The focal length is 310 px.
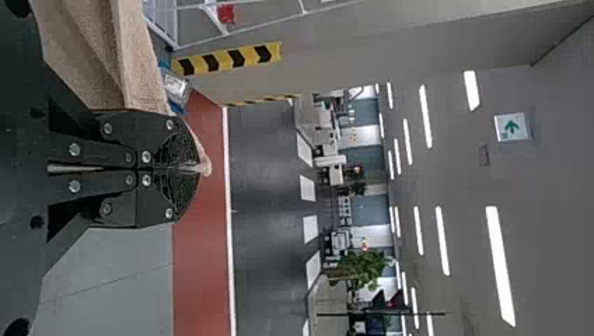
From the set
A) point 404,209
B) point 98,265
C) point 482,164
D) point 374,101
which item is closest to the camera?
point 98,265

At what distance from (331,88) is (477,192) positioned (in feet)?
8.266

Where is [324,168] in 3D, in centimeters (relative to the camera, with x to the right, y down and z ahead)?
(79.7, 6.9, 1066.2)

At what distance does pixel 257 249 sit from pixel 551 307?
2.821 meters

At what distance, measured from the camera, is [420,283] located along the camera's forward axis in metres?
8.425

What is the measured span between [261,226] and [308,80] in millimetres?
2079

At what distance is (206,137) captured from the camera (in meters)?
2.670

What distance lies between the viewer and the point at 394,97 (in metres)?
9.676

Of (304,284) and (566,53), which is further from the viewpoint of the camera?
(304,284)

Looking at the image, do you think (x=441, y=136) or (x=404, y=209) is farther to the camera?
(x=404, y=209)

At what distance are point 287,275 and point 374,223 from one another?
1080.0 centimetres

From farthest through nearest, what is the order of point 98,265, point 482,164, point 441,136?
point 441,136 > point 482,164 > point 98,265

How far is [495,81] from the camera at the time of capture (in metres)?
3.071

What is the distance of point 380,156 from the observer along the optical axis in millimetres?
14191

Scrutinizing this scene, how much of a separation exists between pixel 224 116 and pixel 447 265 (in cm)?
480.2

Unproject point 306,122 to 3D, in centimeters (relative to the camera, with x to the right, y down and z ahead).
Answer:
(10.1, -97.1, 668.7)

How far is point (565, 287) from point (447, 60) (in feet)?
6.362

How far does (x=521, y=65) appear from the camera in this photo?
2.378 metres

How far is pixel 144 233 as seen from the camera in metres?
1.756

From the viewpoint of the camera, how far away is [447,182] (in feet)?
16.815

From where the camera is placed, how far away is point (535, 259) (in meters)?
2.644

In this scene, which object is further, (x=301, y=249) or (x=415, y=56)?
(x=301, y=249)

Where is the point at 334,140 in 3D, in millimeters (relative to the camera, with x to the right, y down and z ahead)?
(990, -791, 9258)
